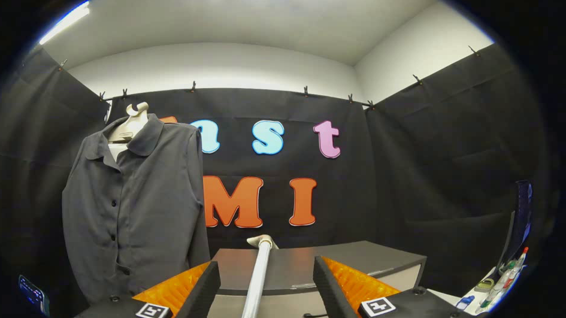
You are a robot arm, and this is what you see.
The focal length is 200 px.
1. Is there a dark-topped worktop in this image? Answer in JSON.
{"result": true}
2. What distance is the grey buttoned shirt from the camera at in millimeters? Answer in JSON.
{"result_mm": 348}
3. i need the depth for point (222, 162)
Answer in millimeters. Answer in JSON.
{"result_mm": 1087}
